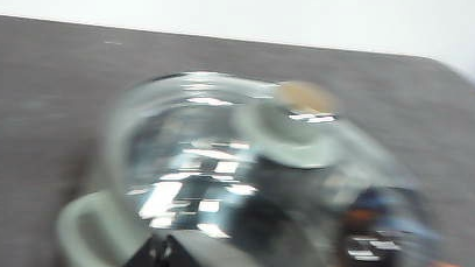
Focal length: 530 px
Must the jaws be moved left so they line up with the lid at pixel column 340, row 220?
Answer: No.
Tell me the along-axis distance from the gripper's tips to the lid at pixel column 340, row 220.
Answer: 0.264 meters.
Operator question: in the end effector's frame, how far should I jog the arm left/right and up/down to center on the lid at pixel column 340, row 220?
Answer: Right 0.144 meters and down 0.134 meters.
